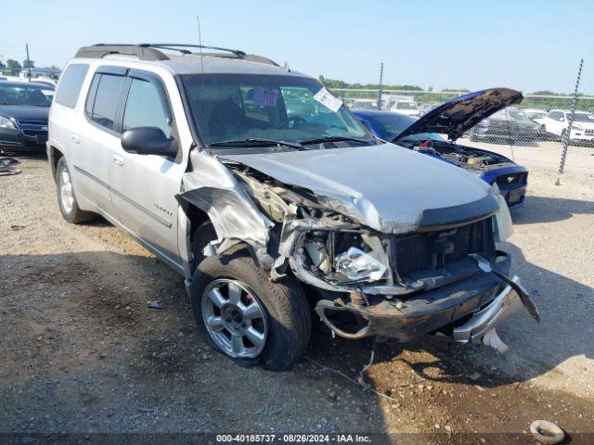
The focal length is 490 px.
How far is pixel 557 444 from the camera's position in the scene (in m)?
2.82

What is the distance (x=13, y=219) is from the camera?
245 inches

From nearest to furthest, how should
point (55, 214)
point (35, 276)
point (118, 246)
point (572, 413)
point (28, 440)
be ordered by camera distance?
point (28, 440), point (572, 413), point (35, 276), point (118, 246), point (55, 214)

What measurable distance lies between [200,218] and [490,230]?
206 centimetres

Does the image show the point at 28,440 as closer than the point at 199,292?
Yes

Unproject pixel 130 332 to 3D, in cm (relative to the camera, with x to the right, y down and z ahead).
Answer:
(-127, 84, 371)

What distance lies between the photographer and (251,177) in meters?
3.24

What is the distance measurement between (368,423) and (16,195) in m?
6.76

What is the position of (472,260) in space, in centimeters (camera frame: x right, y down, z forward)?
(117, 25, 325)

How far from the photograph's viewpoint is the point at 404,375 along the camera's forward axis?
336 cm

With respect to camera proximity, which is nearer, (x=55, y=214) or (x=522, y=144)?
(x=55, y=214)

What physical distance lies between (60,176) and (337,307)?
14.8 feet

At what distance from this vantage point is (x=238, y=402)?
2984 millimetres

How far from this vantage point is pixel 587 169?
13.1 meters

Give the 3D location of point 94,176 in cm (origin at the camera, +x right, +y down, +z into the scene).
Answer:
(-195, -44, 470)

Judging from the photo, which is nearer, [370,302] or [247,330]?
[370,302]

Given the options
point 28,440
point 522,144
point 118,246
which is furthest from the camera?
point 522,144

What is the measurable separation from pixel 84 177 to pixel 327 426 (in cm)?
353

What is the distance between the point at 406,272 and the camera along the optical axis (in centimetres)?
292

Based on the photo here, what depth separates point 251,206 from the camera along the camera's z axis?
2990mm

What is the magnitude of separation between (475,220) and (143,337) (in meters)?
2.50

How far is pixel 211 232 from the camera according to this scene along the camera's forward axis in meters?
3.53

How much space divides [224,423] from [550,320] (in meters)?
2.99
